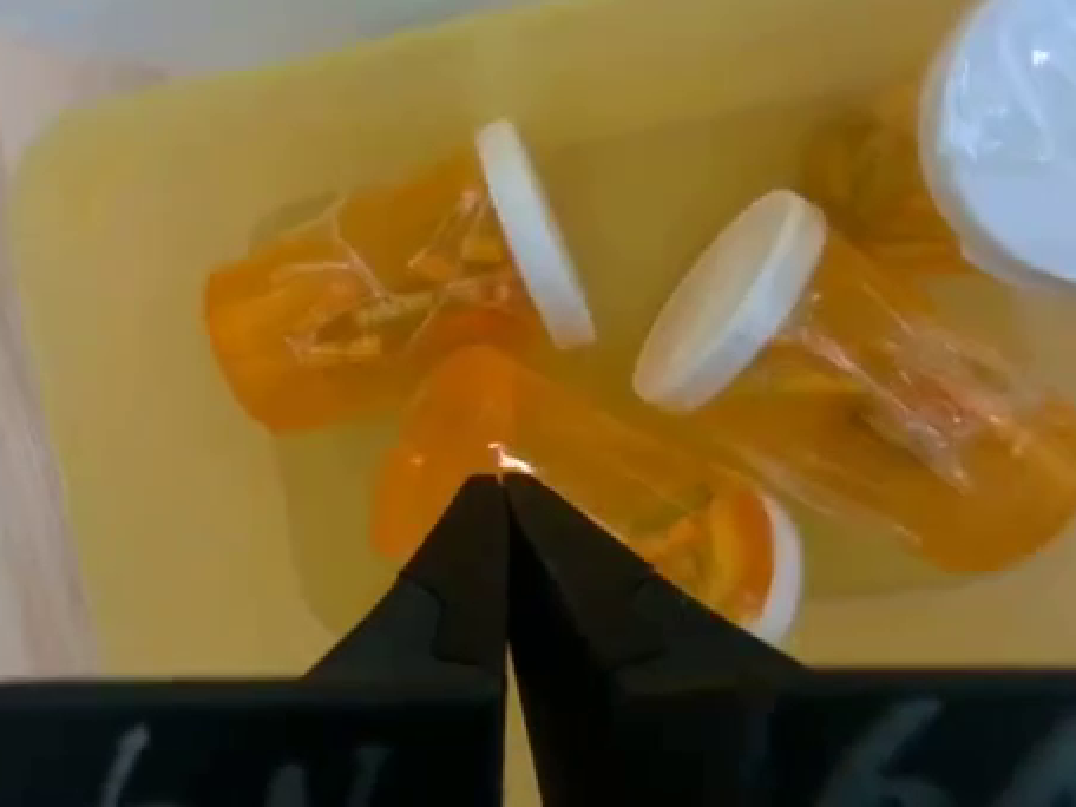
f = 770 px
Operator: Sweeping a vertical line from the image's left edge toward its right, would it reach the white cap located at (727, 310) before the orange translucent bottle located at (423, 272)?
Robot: No.
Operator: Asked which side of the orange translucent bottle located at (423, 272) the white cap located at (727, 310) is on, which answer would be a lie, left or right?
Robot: Left.
